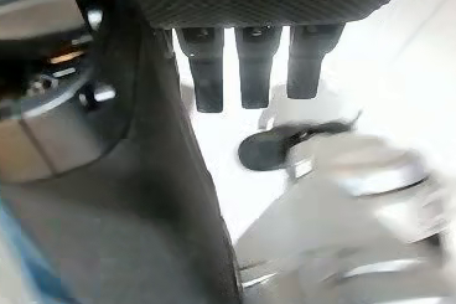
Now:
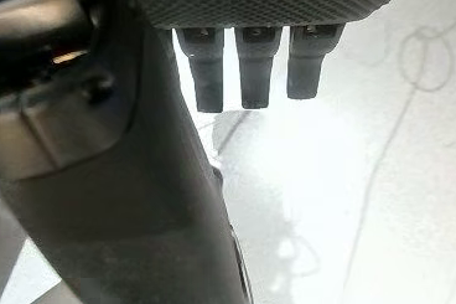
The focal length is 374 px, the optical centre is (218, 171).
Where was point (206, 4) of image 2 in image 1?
on the gripper
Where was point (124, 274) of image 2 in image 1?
on the gripper
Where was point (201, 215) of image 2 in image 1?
on the gripper
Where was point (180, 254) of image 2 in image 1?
on the gripper
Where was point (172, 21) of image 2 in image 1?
on the gripper
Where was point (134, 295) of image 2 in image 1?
on the gripper
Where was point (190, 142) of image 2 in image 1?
on the gripper
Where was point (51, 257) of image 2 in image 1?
on the gripper
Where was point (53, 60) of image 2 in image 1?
on the gripper
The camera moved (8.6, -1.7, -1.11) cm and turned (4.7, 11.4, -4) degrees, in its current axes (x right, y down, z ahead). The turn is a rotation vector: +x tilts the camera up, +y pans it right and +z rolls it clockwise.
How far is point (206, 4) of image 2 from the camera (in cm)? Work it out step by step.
Match in image 1: it moves with the camera, so can't triangulate
Depth by eye ≈ 6.9 cm
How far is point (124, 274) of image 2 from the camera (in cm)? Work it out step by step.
Match in image 1: it moves with the camera, so can't triangulate
Depth by eye ≈ 6.9 cm
